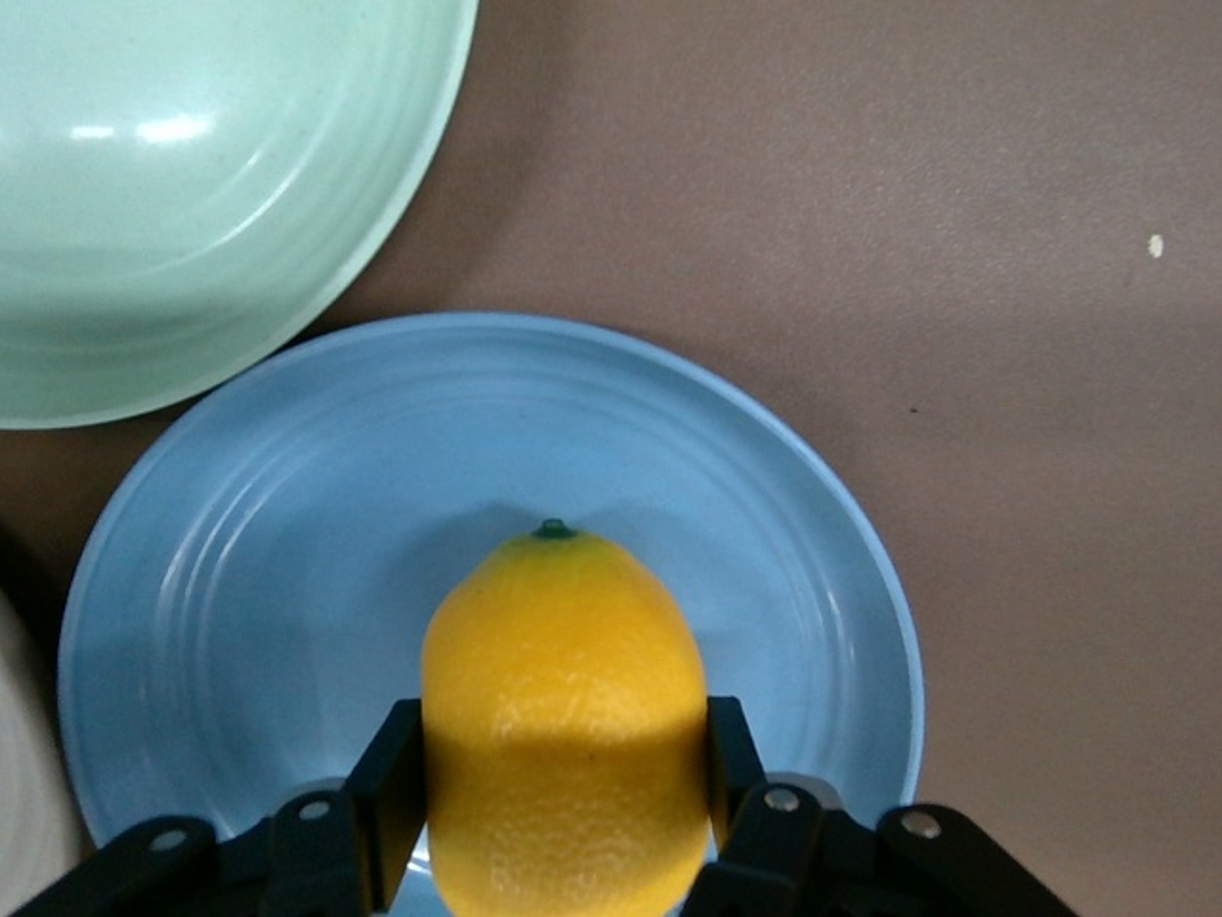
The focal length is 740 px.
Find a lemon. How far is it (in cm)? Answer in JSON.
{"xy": [566, 736], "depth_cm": 12.8}
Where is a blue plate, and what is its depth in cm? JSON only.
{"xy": [247, 574], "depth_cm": 17.8}
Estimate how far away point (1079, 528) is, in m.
0.185
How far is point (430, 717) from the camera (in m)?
0.140
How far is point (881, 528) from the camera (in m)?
0.185
